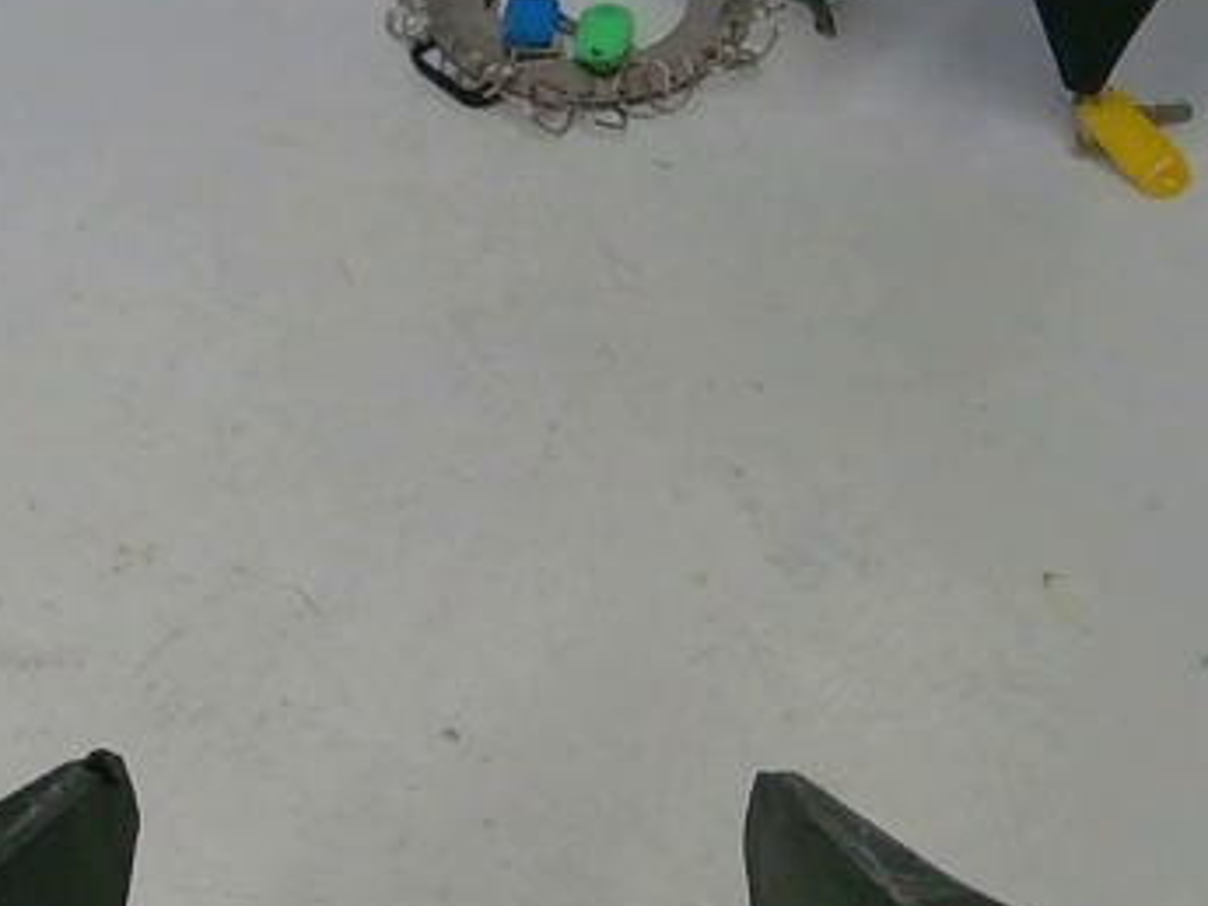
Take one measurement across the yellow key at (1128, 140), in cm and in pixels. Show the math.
Physical size ≈ 4.8 cm
Endpoints: (1086, 98), (1177, 190)
Size in the image = √((1177 − 1086)² + (190 − 98)²) = 129 px
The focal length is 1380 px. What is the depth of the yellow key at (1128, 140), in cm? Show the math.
Distance from the camera = focal length × physical size / size in the image = 1380 × 4.8 / 129 = 51.3 cm
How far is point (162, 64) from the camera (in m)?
0.587
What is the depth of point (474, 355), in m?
0.487
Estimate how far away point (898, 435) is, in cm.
45.4
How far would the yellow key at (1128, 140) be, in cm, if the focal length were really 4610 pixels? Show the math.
Distance from the camera = focal length × physical size / size in the image = 4610 × 4.8 / 129 = 171.5 cm
